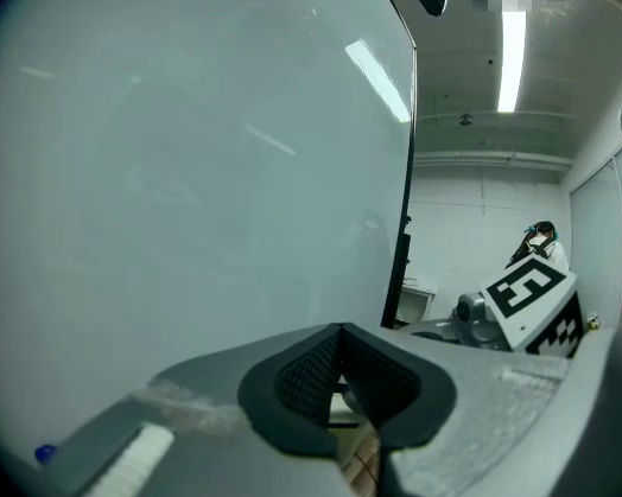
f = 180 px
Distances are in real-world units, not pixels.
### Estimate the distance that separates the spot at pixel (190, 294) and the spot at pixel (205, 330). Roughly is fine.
~26 millimeters.

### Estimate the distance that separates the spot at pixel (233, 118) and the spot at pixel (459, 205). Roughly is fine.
~2828 millimeters.

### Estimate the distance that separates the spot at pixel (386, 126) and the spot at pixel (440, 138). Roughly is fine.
~2766 millimeters.

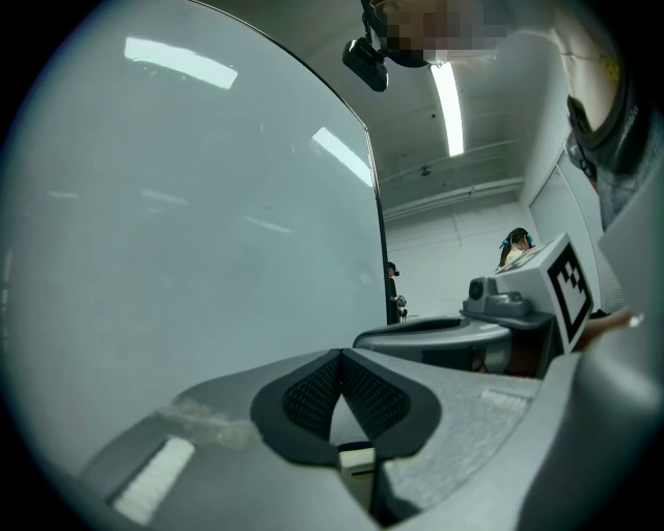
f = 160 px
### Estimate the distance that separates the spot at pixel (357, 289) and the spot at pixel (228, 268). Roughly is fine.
~164 millimeters.

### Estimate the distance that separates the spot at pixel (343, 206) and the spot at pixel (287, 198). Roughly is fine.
~91 millimeters.

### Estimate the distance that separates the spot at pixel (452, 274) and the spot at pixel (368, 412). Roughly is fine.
~2878 millimeters.

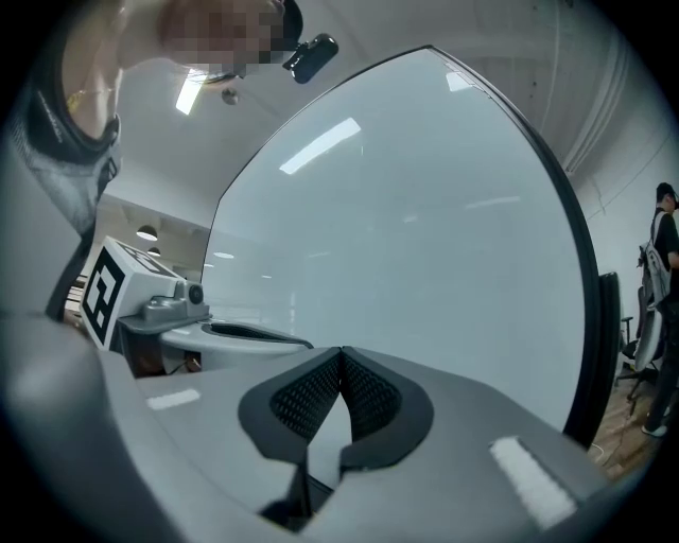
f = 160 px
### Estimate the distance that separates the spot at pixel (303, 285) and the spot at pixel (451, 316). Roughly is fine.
~176 millimeters.

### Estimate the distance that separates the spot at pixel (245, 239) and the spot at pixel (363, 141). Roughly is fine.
~333 millimeters.

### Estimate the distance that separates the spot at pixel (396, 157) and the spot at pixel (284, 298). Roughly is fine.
~245 millimeters.

